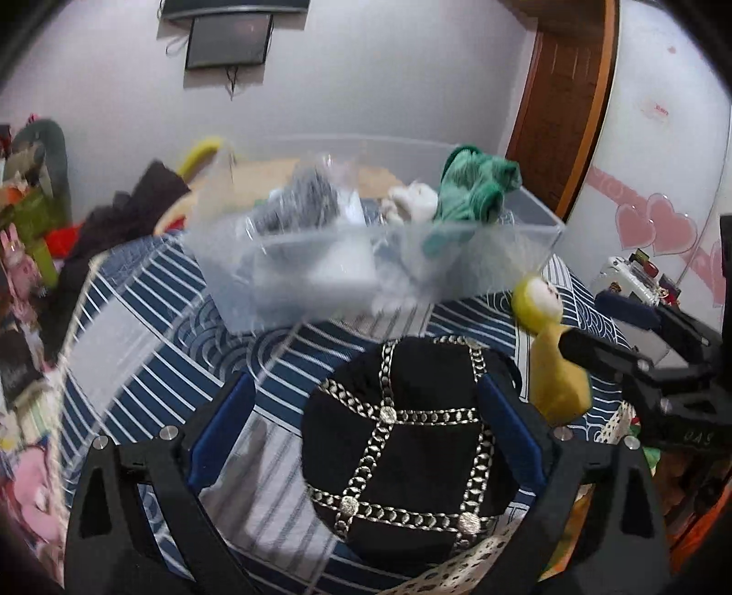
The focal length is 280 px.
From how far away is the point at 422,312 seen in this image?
0.647ft

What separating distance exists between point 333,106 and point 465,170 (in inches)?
58.07

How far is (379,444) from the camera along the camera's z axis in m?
0.110

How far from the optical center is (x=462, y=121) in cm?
165.4

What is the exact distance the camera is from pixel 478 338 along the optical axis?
0.616 ft

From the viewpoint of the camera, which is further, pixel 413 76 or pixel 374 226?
pixel 413 76

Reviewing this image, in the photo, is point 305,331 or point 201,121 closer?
point 305,331

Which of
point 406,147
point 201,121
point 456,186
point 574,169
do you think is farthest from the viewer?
point 201,121

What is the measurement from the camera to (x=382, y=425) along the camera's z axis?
0.386ft

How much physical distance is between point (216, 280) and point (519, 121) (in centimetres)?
242.0

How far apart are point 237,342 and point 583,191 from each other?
1461mm

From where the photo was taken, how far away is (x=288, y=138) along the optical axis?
216mm

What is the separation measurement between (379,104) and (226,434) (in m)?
1.749

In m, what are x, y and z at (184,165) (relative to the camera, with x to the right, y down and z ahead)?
(-0.940, -0.671, 1.110)

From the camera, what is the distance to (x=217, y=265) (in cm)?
11.7

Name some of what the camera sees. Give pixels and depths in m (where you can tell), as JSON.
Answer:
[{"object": "clear plastic bin", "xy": [526, 229]}, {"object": "yellow plush doll", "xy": [549, 347], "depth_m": 0.150}]

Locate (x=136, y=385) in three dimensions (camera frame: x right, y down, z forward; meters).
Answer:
(-0.139, 0.054, 0.121)

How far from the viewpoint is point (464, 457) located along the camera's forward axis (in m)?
0.091
